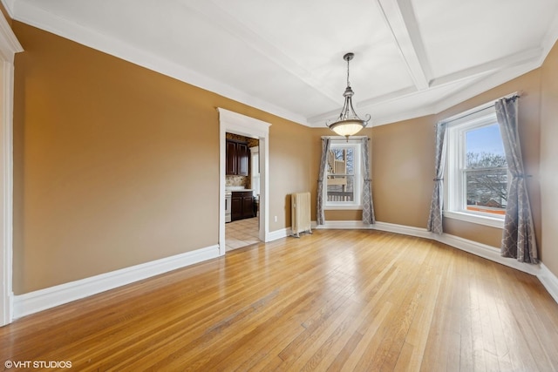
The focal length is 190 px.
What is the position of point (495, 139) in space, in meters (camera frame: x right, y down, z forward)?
(3.38, -0.72, 3.04)

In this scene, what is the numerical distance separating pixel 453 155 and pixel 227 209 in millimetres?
5488

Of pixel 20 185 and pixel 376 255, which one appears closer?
pixel 20 185

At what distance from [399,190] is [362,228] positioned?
1235 millimetres

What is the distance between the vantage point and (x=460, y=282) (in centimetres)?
229

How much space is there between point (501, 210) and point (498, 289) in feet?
4.99

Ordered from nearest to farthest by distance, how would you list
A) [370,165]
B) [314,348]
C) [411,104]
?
[314,348], [411,104], [370,165]

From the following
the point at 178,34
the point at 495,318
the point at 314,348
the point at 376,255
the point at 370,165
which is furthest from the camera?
the point at 370,165

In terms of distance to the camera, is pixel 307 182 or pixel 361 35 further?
pixel 307 182

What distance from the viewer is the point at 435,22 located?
196cm

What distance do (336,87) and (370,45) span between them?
40.7 inches

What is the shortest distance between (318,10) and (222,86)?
5.94 ft

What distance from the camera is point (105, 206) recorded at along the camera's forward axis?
2.13m

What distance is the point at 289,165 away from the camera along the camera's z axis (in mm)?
4375

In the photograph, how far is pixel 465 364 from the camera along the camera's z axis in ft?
4.15

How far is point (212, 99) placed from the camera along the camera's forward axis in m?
3.02

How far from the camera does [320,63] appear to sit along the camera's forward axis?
2605mm

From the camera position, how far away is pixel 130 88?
2.30 metres

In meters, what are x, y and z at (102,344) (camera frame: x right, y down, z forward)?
(-1.29, 1.16, 1.42)

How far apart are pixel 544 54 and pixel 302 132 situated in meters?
3.49

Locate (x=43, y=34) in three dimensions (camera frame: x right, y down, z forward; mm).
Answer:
(-2200, -1415, 1817)

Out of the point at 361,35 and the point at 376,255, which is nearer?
the point at 361,35

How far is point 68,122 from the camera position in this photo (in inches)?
76.1
